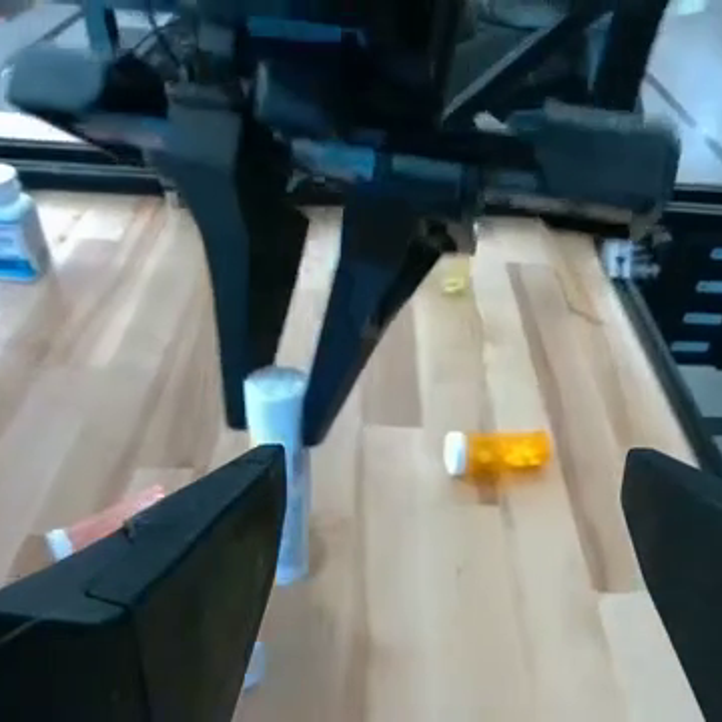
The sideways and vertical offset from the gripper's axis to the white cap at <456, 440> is 0.7 in to the right and 4.9 in down.
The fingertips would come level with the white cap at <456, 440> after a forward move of 10.4 in.
